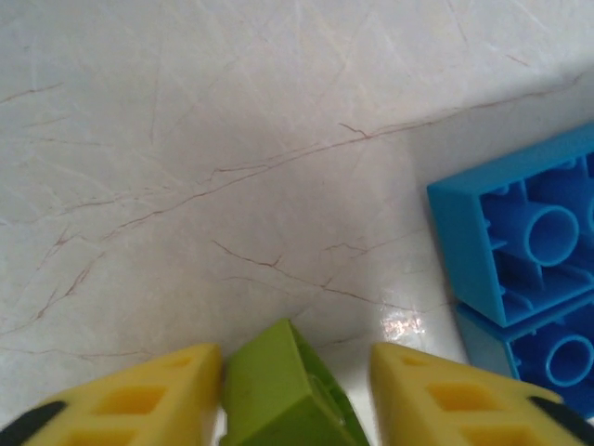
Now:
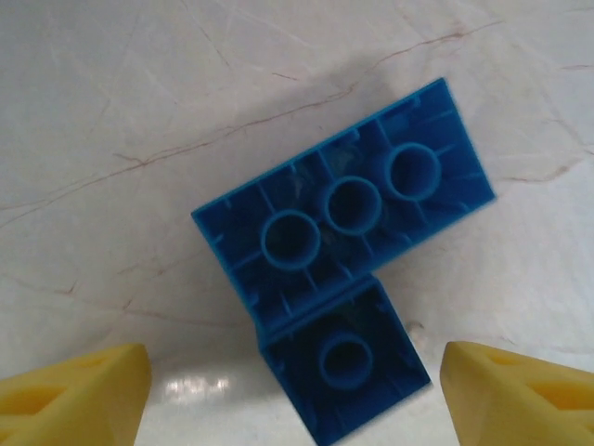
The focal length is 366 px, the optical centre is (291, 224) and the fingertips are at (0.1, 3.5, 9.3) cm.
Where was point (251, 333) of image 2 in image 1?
[443, 320]
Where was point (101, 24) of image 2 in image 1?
out of view
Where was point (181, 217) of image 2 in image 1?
[394, 198]
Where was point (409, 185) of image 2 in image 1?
out of view
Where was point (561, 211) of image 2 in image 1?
out of view
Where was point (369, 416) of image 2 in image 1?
[585, 414]
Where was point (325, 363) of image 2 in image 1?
[551, 360]
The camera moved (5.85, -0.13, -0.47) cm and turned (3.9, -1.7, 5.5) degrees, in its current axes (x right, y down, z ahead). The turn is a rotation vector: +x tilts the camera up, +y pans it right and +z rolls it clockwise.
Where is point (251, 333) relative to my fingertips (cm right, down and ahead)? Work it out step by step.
Match in image 1: (443, 320)
Lens distortion: small
Corrected for the turn = (443, 320) rotated by (-3.9, 1.7, -5.5) degrees = (469, 332)
Shift in x = 469 - 251 = 218 px
Pixels from centre = 469 - 291 = 178 px
Depth = (focal length · move right - pixels from centre · move ahead) / shift = (366 · 5.85 - 178 · (-0.47)) / 218 = (2141.1 - (-83.66)) / 218 = 2224.76 / 218 = 10.2 cm
Right of the camera = (x - centre x) · depth / focal length = (251 - 291) · 10.2 / 366 = -1.1 cm
Down from the camera = (y - centre y) · depth / focal length = (333 - 224) · 10.2 / 366 = 3.0 cm
From the fingertips = (right, down, depth) - fingertips = (-1.1, 3.0, 10.2) - (0.1, 3.5, 9.3) = (-1.2, -0.5, 0.9) cm
Between the fingers? maybe
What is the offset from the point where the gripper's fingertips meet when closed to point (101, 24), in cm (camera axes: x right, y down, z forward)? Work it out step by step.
Match in image 1: out of view, so can't triangulate
Depth ≈ 9.1 cm
Right of the camera = (x - centre x) · depth / focal length = (101 - 291) · 9.1 / 366 = -4.7 cm
Down from the camera = (y - centre y) · depth / focal length = (24 - 224) · 9.1 / 366 = -5.0 cm
From the fingertips = (right, down, depth) - fingertips = (-4.7, -5.0, 9.1) - (0.1, 3.5, 9.3) = (-4.8, -8.5, -0.2) cm
Between the fingers? no
